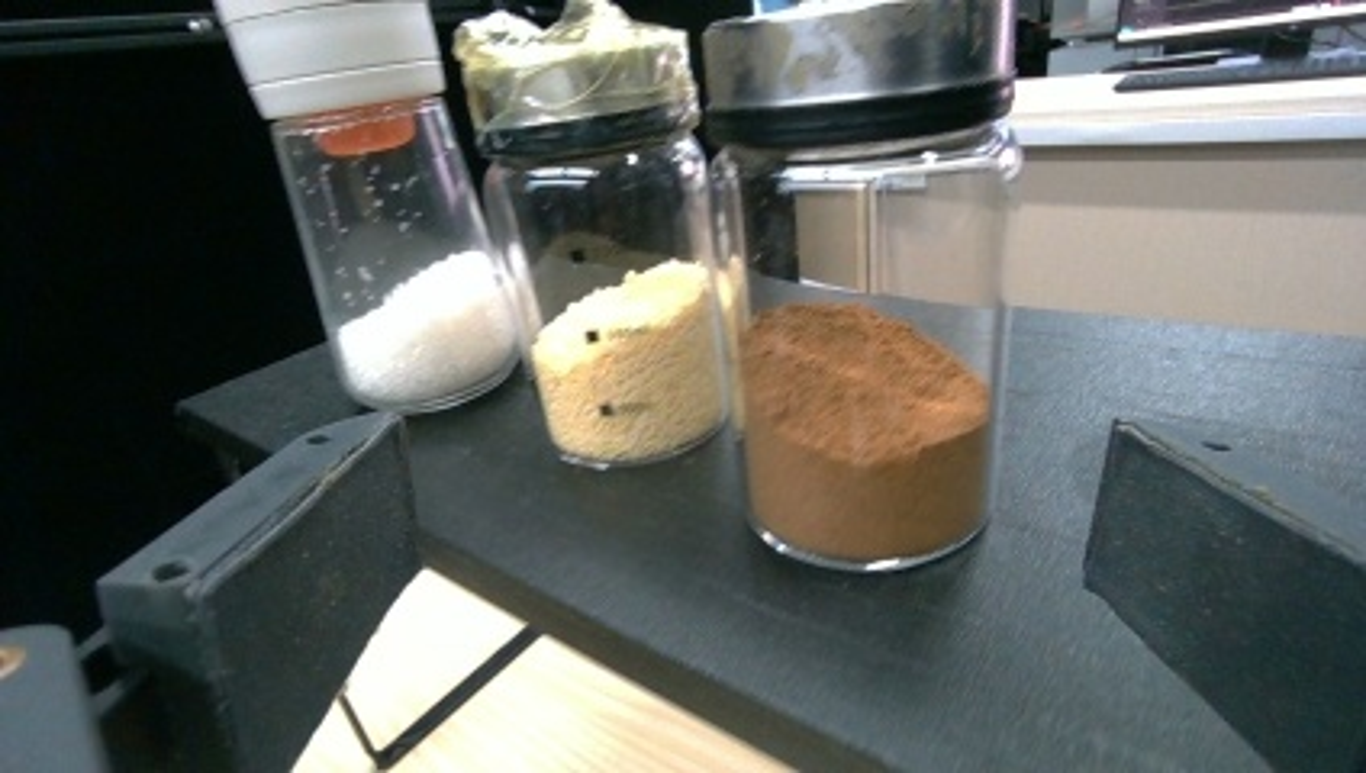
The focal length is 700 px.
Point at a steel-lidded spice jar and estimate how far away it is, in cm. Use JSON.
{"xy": [865, 169], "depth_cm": 11.4}
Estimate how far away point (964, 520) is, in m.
0.147
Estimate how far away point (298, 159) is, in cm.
20.9
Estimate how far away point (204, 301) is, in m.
1.000
